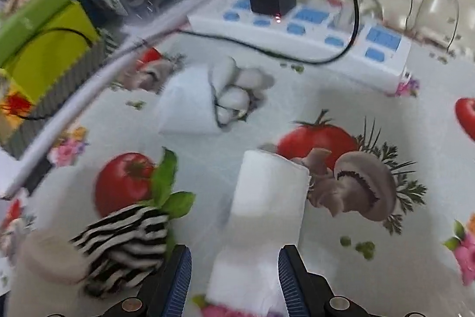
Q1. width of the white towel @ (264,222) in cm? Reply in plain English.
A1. 4.4 cm, roughly.

